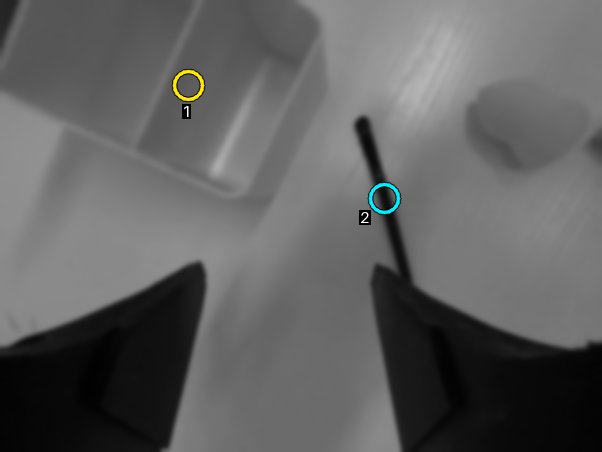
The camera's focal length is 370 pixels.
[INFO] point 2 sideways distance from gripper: right: 5.8cm
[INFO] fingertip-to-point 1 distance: 9.9cm
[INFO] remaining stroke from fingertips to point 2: 8.2cm
